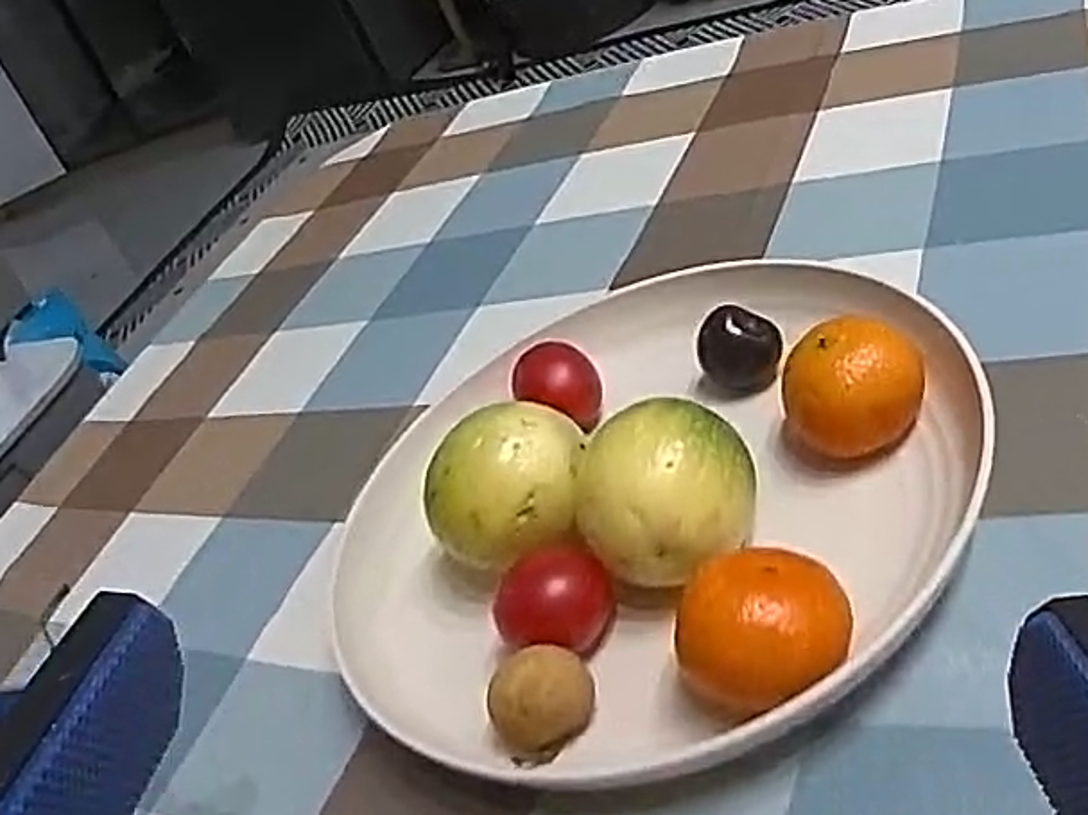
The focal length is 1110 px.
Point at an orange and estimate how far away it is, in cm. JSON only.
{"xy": [759, 622], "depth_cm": 23.3}
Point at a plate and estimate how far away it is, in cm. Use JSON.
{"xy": [888, 525], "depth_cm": 28.2}
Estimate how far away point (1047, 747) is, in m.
0.104
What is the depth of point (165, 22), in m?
2.608
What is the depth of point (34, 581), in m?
0.437
